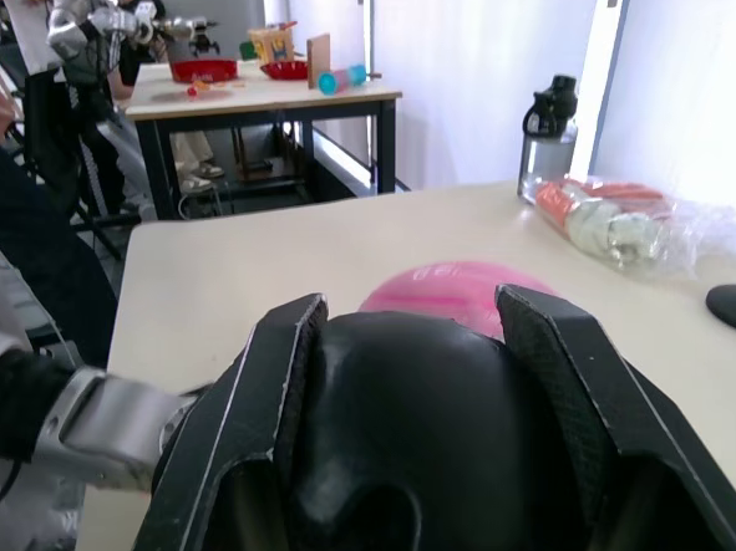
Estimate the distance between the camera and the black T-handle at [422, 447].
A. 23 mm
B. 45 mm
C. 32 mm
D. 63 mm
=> D.
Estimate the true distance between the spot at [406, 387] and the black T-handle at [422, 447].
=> 9 mm
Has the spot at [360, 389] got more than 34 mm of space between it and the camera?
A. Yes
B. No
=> A.
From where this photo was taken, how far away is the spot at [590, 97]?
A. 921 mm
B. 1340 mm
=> A.
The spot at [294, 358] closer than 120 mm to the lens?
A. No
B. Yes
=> B.
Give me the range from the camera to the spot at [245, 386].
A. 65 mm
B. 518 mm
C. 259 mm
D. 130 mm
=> A.
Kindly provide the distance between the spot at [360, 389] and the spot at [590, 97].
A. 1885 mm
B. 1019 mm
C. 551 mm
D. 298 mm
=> B.
